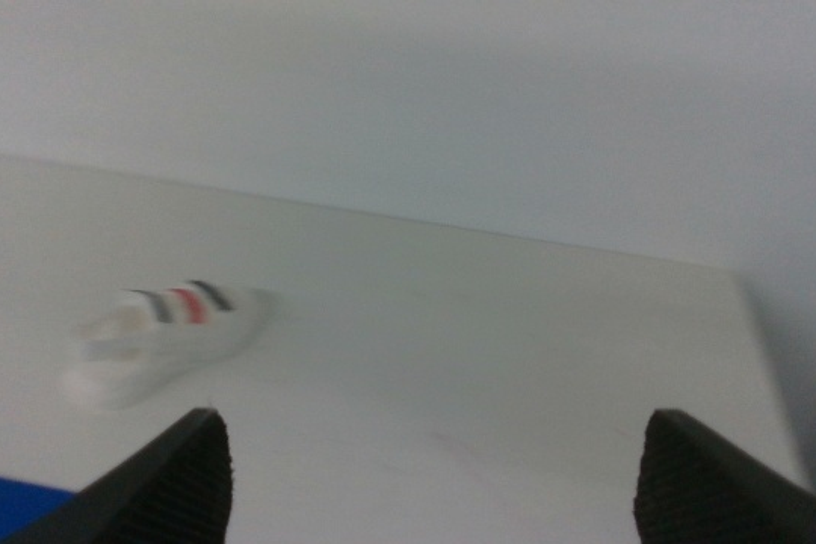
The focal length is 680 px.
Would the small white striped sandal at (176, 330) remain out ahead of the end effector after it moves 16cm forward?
yes
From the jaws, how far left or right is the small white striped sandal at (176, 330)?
Close to 160mm to the left.
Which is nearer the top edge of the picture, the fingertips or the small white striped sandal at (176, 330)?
The small white striped sandal at (176, 330) is closer to the top edge than the fingertips.
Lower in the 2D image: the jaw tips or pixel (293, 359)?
In the 2D image, the jaw tips appear lower than pixel (293, 359).
